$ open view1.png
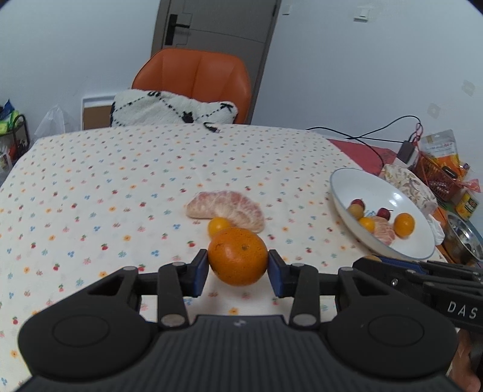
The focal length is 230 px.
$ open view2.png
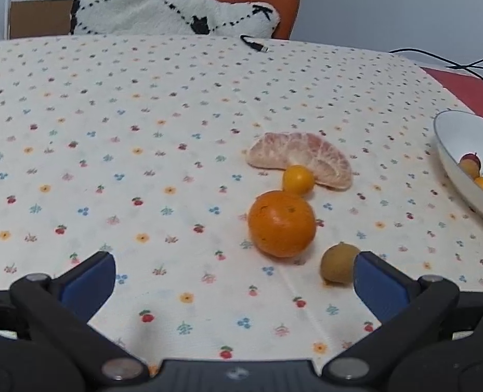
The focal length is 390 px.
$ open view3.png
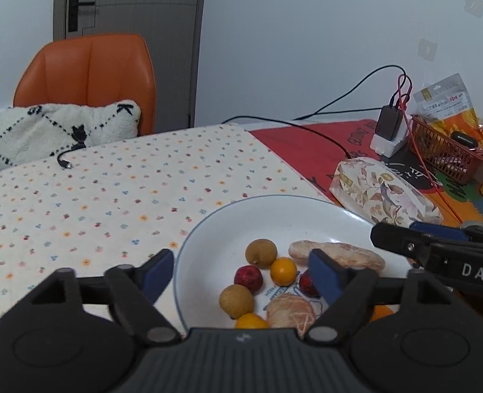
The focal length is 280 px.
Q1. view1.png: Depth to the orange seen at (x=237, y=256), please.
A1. 134 mm.

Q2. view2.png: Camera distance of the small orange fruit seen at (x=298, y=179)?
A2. 282 mm.

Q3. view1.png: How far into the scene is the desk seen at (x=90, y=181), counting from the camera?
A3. 255 mm.

